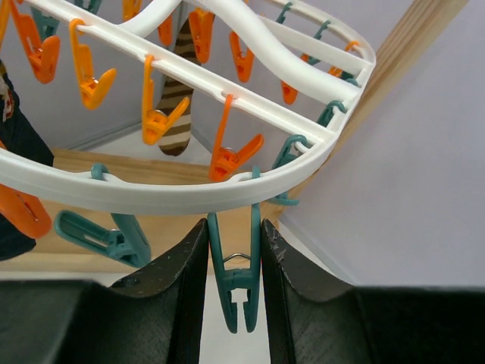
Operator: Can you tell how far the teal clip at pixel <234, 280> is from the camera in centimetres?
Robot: 13.4 cm
